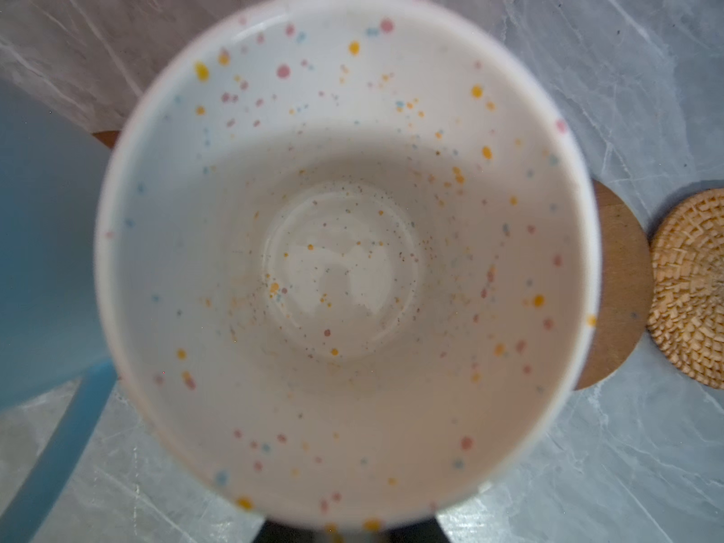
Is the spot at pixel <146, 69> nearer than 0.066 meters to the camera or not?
No.

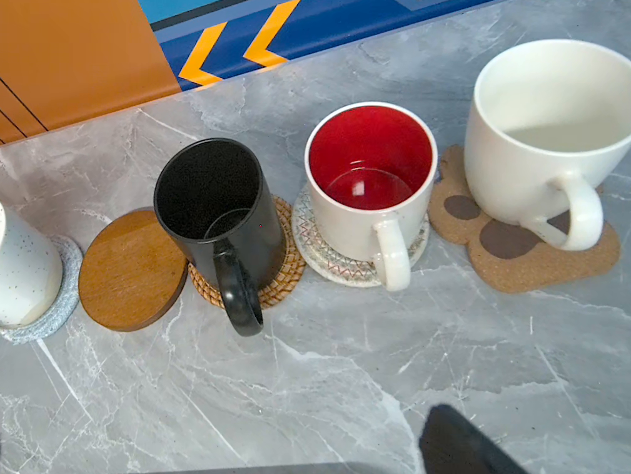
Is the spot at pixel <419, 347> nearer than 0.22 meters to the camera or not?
No.

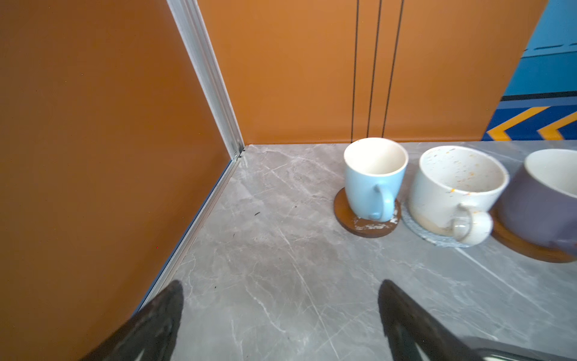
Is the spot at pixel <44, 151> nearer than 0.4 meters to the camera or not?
Yes.

